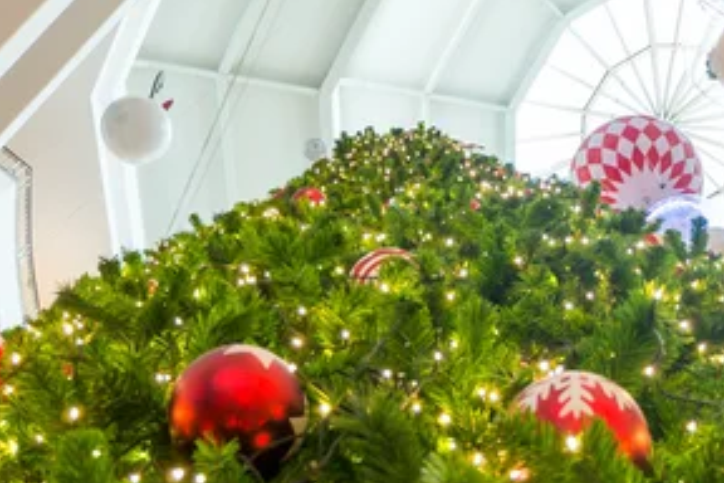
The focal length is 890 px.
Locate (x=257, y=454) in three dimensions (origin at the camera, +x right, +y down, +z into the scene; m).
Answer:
(-0.15, 0.31, 1.29)

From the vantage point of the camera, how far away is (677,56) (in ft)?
47.8

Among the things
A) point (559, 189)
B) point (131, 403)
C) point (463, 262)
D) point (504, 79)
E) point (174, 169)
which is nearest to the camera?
point (131, 403)

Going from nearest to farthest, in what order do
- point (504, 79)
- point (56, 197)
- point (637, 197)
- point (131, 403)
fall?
point (131, 403)
point (637, 197)
point (56, 197)
point (504, 79)

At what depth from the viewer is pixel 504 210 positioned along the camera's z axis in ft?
14.3

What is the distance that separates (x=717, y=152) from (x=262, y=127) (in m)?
7.64

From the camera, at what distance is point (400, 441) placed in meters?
1.10

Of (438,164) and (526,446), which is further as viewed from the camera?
(438,164)

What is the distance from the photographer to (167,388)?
156 centimetres

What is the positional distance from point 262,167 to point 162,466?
12.2 meters

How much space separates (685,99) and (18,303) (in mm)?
10483

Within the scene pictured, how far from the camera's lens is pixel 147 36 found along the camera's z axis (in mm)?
11863

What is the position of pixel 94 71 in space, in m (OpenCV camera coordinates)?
(-2.91, -1.82, 10.19)

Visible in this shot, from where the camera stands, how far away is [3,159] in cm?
949

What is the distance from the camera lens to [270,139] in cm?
1351

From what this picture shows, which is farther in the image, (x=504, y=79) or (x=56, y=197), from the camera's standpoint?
(x=504, y=79)

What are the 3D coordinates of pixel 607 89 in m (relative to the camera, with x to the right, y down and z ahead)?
(4.11, -2.52, 15.10)

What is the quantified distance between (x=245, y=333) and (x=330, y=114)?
465 inches

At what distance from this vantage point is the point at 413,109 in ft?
46.6

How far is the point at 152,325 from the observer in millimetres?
2012

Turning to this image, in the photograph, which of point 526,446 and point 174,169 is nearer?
point 526,446

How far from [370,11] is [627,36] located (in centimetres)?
462

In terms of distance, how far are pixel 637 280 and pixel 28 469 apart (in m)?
2.01
